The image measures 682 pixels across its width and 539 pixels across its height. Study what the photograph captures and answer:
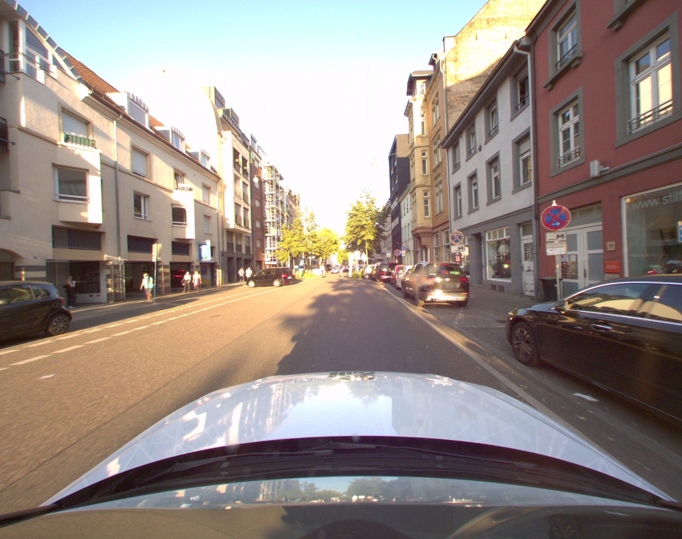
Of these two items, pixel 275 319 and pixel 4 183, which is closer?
pixel 275 319

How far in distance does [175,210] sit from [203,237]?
9.92 ft

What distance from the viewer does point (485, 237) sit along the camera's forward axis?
574 inches

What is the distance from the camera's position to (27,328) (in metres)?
7.43

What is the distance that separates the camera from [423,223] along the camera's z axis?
2410 cm

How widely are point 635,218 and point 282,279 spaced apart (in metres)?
20.7

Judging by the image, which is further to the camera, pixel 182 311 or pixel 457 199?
pixel 457 199

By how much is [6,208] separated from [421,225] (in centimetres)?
2372

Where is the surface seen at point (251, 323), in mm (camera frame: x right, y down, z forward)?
(-2523, 1510, 8140)

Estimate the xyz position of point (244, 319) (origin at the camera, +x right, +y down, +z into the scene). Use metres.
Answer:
(-2.90, 1.50, 8.70)

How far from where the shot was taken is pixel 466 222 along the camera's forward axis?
16797mm

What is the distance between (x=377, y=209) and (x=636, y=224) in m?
26.2

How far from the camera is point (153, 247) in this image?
15.5 m

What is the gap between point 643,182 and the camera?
6.41m

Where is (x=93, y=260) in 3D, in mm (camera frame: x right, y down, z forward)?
(-12613, -451, 14761)

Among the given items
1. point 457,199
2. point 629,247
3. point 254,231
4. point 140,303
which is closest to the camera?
point 629,247

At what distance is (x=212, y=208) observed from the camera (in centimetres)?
2696

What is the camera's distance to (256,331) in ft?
22.9

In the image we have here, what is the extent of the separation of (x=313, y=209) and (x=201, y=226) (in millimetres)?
21050

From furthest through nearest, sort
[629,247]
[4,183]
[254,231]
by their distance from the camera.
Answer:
[254,231]
[4,183]
[629,247]

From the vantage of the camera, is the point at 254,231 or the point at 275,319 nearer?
the point at 275,319

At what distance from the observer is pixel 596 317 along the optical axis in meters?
3.03

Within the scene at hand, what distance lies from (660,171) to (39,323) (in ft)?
50.7
